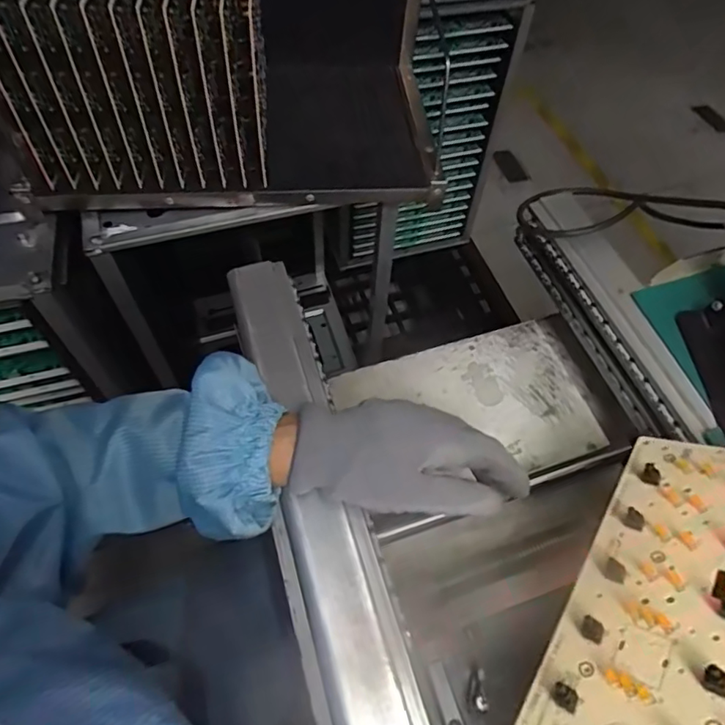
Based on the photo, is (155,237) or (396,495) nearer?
(396,495)

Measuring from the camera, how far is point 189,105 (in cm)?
44.4

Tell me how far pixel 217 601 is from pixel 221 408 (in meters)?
0.30

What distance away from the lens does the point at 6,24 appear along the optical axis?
36.2cm

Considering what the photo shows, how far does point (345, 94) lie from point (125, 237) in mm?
309

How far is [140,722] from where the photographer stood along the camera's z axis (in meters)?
0.26

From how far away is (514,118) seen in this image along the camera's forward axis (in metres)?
1.68

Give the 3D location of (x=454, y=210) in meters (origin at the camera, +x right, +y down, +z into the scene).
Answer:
(0.199, -0.330, 1.153)

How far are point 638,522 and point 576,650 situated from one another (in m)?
0.08

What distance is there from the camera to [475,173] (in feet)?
3.45

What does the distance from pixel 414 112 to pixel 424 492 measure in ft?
1.45

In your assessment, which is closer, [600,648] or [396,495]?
[600,648]

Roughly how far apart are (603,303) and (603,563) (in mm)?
224

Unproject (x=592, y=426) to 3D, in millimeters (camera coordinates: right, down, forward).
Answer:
(214, 58, 516)

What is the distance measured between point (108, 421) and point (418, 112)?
473mm

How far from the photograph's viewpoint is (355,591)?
0.34 metres

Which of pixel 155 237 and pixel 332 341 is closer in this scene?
pixel 155 237

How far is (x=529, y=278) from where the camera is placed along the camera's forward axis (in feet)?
4.90

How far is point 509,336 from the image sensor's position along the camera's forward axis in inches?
22.16

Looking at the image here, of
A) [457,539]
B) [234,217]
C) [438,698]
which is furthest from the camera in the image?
[234,217]

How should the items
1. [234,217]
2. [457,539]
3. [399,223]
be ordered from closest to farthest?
[457,539] → [234,217] → [399,223]

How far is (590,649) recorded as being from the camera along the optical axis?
280 millimetres

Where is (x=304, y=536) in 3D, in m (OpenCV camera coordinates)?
(-0.036, 0.108, 0.357)
